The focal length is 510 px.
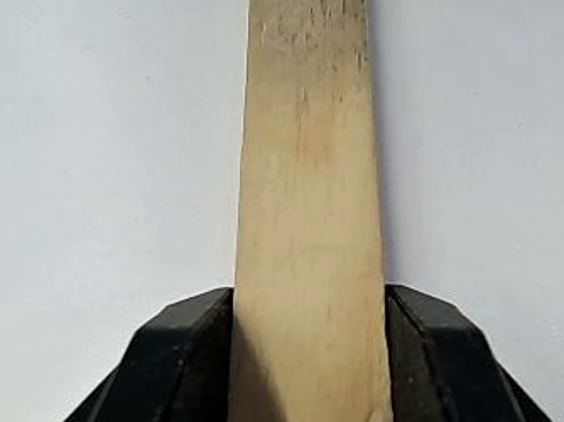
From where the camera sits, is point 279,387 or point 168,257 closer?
point 279,387

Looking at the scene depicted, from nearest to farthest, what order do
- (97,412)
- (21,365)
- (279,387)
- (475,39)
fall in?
1. (97,412)
2. (279,387)
3. (21,365)
4. (475,39)

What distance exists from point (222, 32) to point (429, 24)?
0.184ft

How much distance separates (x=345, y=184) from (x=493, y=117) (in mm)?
49

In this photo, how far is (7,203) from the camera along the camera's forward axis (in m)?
0.125

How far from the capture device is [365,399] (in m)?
0.080

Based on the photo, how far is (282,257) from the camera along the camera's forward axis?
9.6 cm

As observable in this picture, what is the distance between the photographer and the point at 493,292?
106 mm

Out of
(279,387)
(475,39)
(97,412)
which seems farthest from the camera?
(475,39)

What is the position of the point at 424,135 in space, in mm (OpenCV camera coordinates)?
(35, -18, 126)

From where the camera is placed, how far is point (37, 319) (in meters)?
0.112

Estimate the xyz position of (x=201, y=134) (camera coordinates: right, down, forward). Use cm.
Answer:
(-2.0, -1.9, 13.2)

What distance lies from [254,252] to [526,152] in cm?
7.1

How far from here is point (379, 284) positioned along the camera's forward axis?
3.57 inches

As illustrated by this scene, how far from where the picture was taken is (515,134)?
0.123m

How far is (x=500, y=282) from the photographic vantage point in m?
0.106

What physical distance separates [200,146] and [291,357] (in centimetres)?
6.5

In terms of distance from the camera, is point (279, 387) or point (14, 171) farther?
point (14, 171)

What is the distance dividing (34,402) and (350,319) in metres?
0.066

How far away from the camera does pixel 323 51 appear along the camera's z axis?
4.76 inches

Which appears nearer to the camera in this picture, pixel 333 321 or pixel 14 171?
pixel 333 321

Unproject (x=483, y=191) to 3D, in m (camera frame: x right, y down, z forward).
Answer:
(0.047, -0.004, 0.117)
